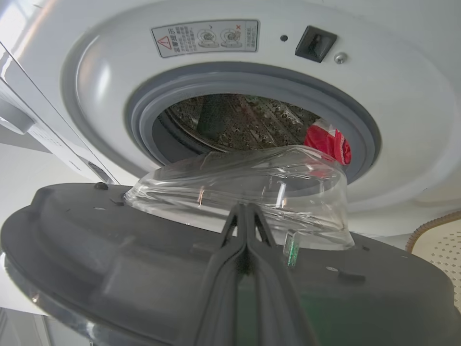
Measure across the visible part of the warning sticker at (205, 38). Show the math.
True size: about 2.1 cm
Edge pixels: (204, 21), (206, 52)
Apparent size = sqrt((206 - 204)^2 + (52 - 21)^2) = 31 px
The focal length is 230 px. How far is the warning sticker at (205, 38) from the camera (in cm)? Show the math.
Distance = focal length * true size / apparent size = 230 * 2.1 / 31 = 15.6 cm
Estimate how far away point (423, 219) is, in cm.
43.5
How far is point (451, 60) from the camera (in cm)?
13.8
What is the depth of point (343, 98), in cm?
21.0
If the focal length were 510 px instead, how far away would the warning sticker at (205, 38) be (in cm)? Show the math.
Distance = focal length * true size / apparent size = 510 * 2.1 / 31 = 34.5 cm
